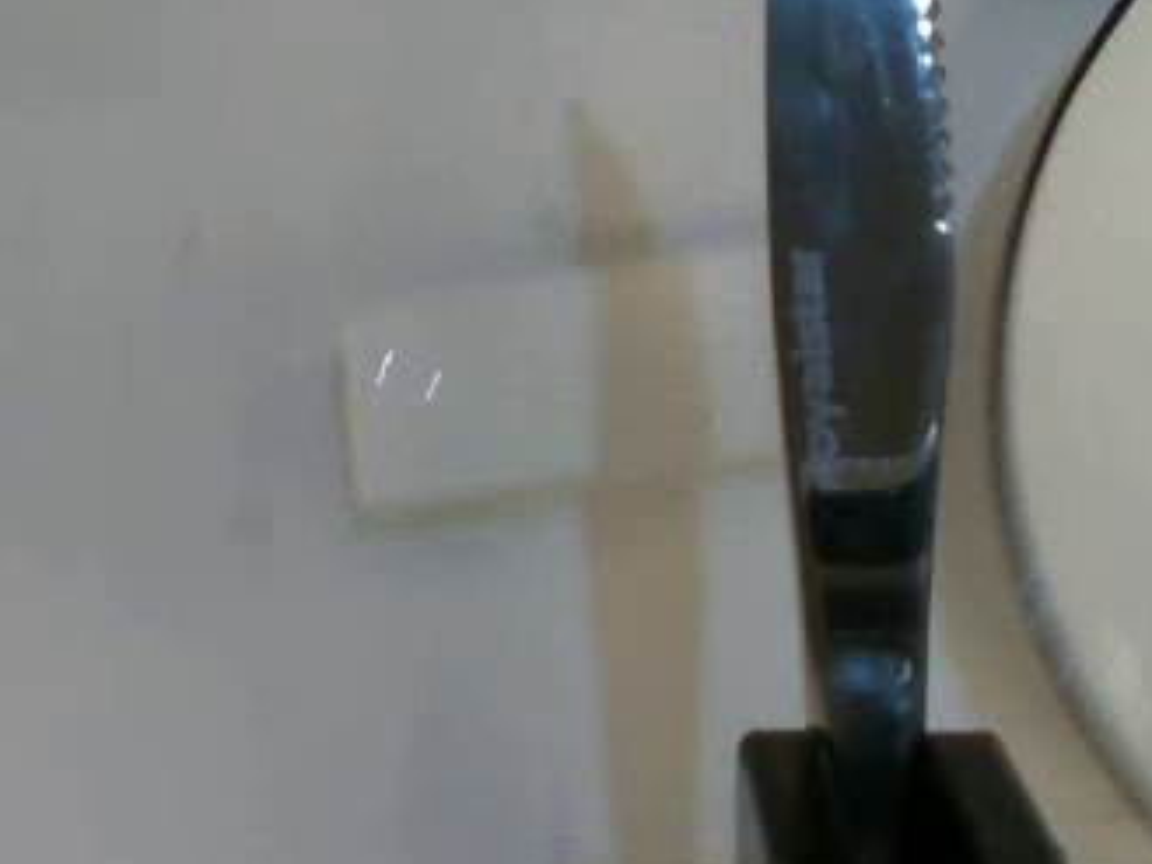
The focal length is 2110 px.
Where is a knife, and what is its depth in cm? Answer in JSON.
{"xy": [859, 113], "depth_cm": 15.8}
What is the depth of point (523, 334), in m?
0.321
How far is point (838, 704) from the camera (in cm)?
17.6
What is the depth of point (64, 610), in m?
0.344
